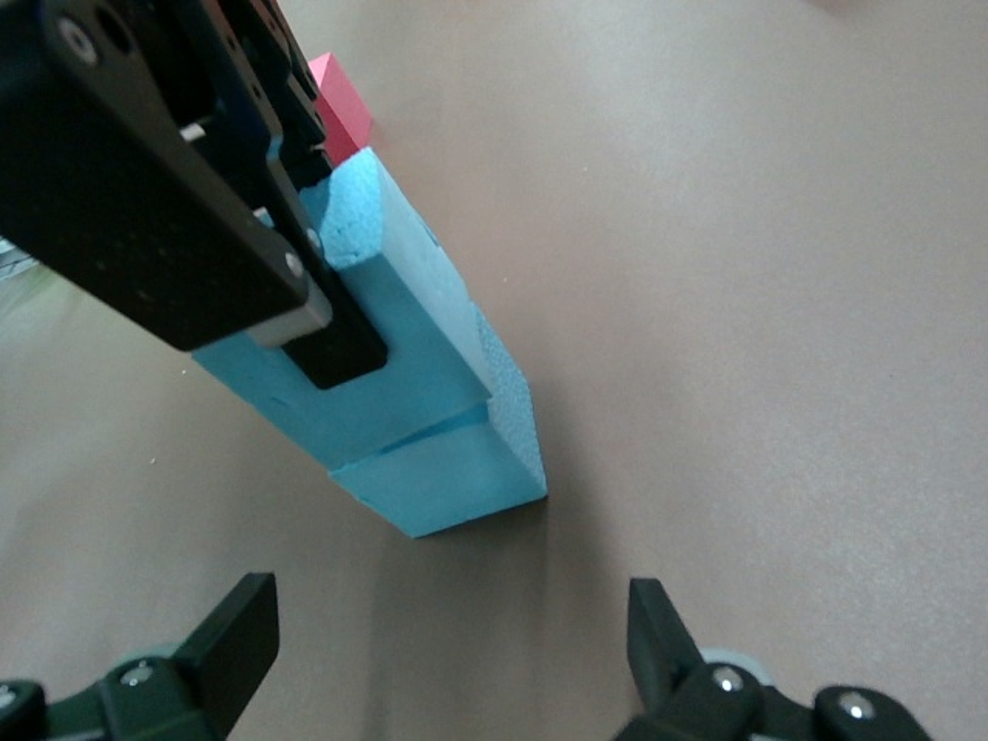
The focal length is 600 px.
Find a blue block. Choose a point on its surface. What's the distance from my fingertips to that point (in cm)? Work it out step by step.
Where the fingertips would meet: pixel (458, 590), depth: about 16.4 cm
Blue block: pixel (443, 412), depth: about 18.3 cm
Forward = object depth - fingertip depth = 18.3 - 16.4 = 1.9 cm
Right of the fingertips: about -0.6 cm
Down from the fingertips: about -4.7 cm
Total distance = sqrt(forward^2 + right^2 + down^2) = sqrt(1.9^2 + (-0.6)^2 + (-4.7)^2) = 5.1 cm
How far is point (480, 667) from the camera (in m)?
0.207
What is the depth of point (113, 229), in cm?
9.5
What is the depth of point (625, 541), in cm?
21.2
